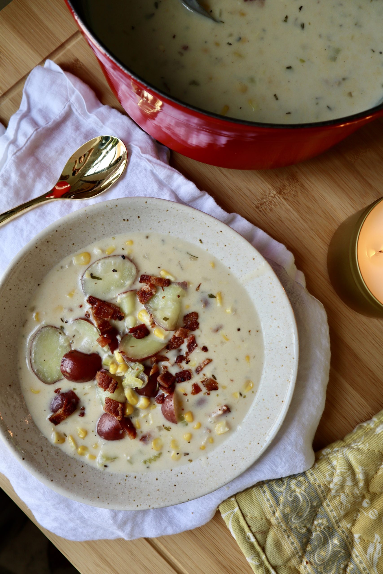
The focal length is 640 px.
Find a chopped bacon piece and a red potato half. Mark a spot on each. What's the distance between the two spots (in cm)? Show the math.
Chopped bacon piece: at (63, 406), depth ≈ 46.6 cm
Red potato half: at (48, 353), depth ≈ 47.2 cm
Difference in the image plane ≈ 4.0 cm
Depth difference = 47.2 - 46.6 = 0.6 cm
Straight-line distance = √(difference in the image plane² + depth difference²) = √(4.0² + 0.6²) = 4.0 cm
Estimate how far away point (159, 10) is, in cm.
39.7
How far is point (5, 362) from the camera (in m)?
0.472
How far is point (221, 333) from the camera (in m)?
0.472
